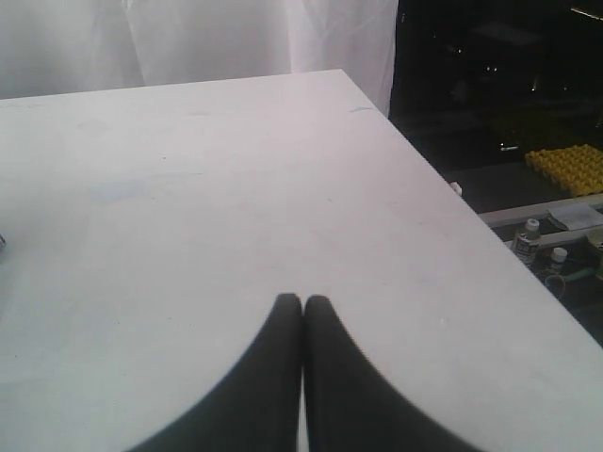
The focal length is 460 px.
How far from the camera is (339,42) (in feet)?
2.650

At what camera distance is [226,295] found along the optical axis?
0.352 m

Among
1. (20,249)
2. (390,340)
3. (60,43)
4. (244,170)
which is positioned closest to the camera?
(390,340)

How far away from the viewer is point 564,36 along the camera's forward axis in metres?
2.261

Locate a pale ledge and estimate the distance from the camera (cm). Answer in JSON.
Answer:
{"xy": [529, 211], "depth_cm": 141.6}

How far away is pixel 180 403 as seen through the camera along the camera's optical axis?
0.280m

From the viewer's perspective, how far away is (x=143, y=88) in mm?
702

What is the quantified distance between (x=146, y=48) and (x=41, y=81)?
16.8cm

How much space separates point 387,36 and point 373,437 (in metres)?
0.848

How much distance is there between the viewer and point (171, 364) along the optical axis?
0.303m

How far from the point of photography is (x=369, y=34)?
0.819 meters

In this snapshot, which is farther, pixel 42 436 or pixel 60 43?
pixel 60 43

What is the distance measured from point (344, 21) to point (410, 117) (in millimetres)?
1340

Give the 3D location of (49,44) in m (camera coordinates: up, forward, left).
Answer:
(0.243, 0.703, 0.376)

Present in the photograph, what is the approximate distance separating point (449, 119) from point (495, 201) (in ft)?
2.066

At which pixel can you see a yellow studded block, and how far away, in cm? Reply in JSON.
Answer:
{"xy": [565, 163], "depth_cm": 170.7}

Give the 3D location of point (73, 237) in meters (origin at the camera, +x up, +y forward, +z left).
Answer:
(-0.027, 0.412, 0.200)

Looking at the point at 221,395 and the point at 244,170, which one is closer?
the point at 221,395

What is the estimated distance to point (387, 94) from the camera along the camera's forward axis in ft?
2.937
